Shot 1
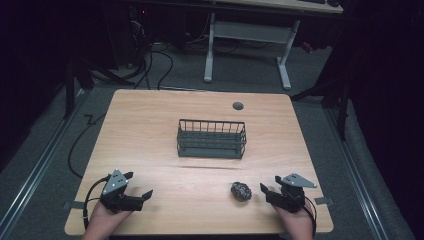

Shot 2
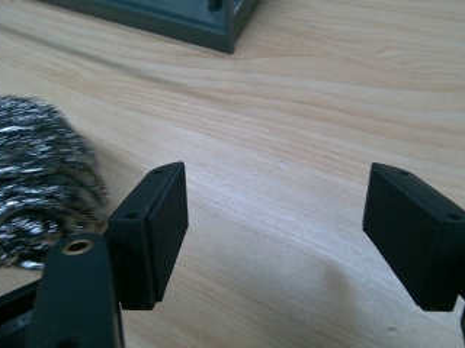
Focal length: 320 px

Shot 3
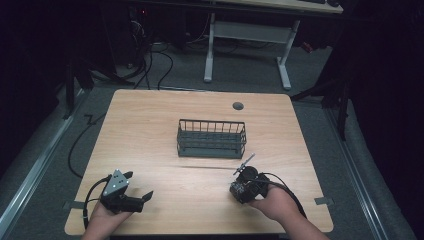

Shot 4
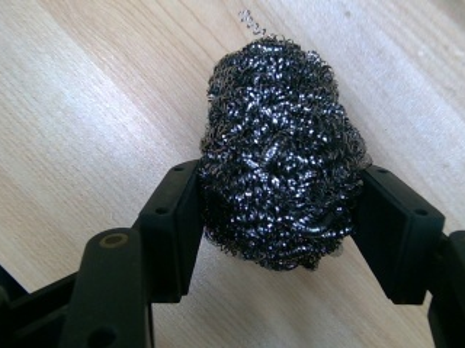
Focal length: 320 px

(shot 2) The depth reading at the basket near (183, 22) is 20.0 cm.
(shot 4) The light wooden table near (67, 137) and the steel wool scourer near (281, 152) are 9.8 cm apart.
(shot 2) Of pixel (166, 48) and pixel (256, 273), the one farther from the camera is pixel (166, 48).
